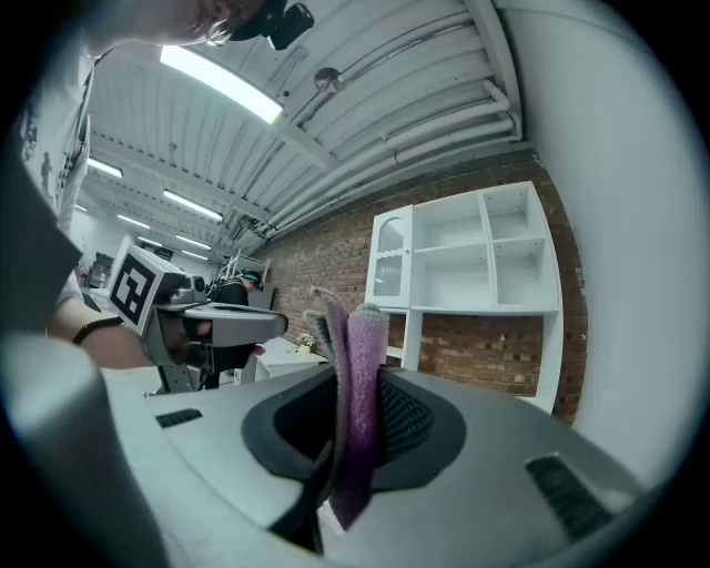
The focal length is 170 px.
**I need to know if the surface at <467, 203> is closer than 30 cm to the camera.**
No

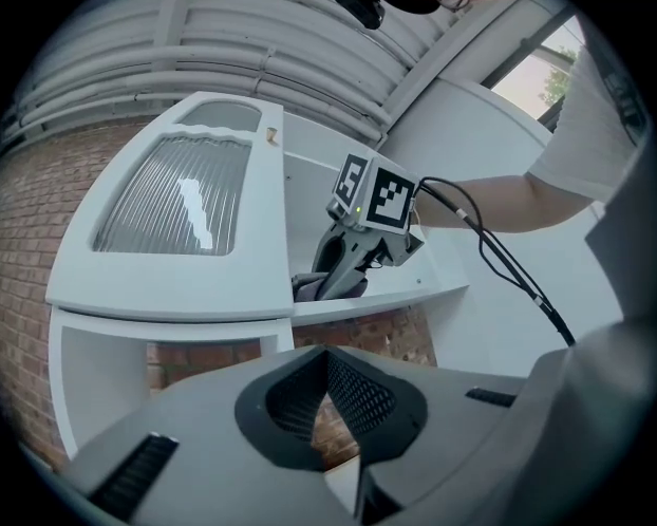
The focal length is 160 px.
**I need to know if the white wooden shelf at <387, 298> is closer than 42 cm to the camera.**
Yes

